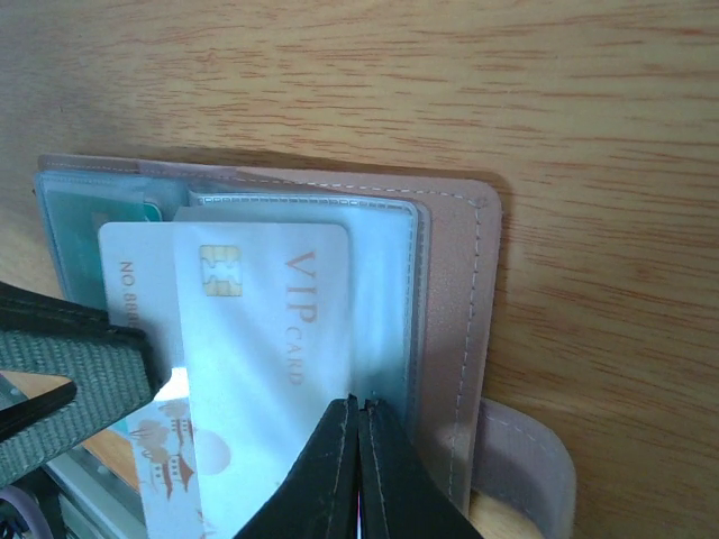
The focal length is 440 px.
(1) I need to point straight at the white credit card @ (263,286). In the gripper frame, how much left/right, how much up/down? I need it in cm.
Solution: 2.0 centimeters left, 2.8 centimeters up
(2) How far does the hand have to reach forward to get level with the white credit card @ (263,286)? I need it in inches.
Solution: 0.4 inches
